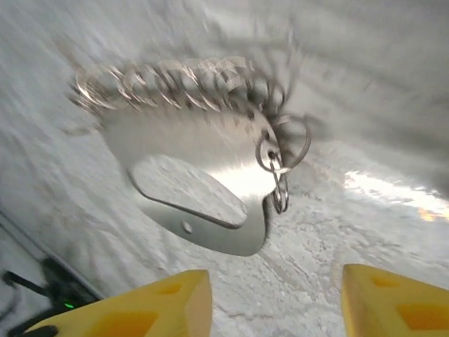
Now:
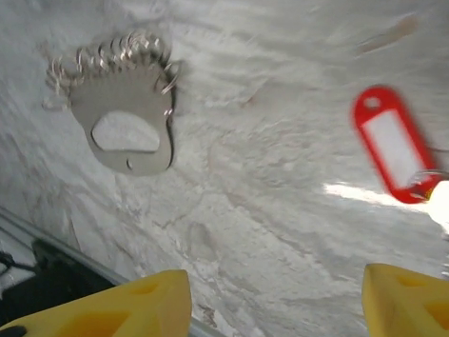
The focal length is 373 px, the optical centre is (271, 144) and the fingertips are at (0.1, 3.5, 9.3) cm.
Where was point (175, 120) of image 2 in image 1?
[279, 198]
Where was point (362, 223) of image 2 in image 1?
out of view
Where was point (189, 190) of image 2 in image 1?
[286, 292]
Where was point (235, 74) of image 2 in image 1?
[426, 166]
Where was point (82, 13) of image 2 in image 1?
[129, 10]
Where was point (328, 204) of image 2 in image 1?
out of view
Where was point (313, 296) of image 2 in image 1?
out of view
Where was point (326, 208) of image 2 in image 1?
out of view
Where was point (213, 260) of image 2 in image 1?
out of view
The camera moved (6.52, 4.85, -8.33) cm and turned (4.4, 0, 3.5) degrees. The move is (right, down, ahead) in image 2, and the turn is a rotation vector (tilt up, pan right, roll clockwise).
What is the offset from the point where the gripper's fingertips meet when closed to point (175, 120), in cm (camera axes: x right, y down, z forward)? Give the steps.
In image 1: (279, 198)
Lens distortion: small
With the camera's turn undone = (279, 198) rotated by (-4.4, 0, -3.5) degrees = (283, 227)
Disparity in x = 283 - 175 = 108 px
Pixels from centre = 283 - 271 = 12 px
Depth = (focal length * move right - pixels from centre * move ahead) / disparity = (373 * 6.52 - 12 * (-8.33)) / 108 = (2431.96 - (-99.96)) / 108 = 2531.92 / 108 = 23.4 cm
Right of the camera = (x - centre x) * depth / focal length = (175 - 271) * 23.4 / 373 = -6.0 cm
Down from the camera = (y - centre y) * depth / focal length = (120 - 144) * 23.4 / 373 = -1.5 cm
From the fingertips = (right, down, depth) - fingertips = (-6.0, -1.5, 23.4) - (0.1, 3.5, 9.3) = (-6.1, -5.0, 14.1) cm
Between the fingers? no
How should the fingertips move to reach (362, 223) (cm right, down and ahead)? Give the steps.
In image 1: out of view, so can't triangulate
Estimated depth: about 16.7 cm
Right of the camera = (x - centre x) * depth / focal length = (362 - 271) * 16.7 / 373 = 4.1 cm
Down from the camera = (y - centre y) * depth / focal length = (223 - 144) * 16.7 / 373 = 3.5 cm
From the fingertips = (right, down, depth) - fingertips = (4.1, 3.5, 16.7) - (0.1, 3.5, 9.3) = (4.0, 0.0, 7.4) cm
Between the fingers? no
